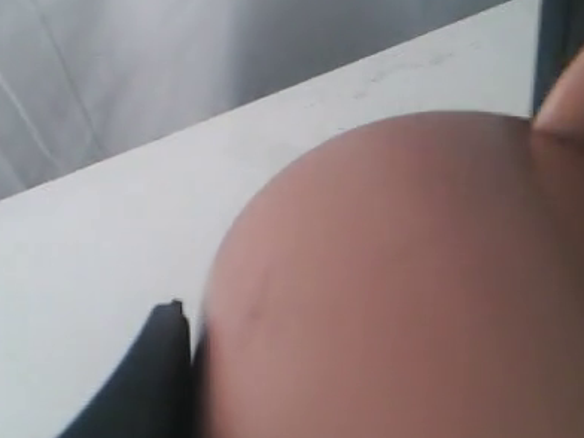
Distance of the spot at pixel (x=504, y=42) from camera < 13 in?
No.

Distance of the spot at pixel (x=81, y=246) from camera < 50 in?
Yes.

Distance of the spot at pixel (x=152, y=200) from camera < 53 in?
Yes.

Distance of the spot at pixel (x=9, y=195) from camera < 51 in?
Yes.

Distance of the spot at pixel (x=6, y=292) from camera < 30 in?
Yes.

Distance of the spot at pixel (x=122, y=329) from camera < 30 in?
Yes.

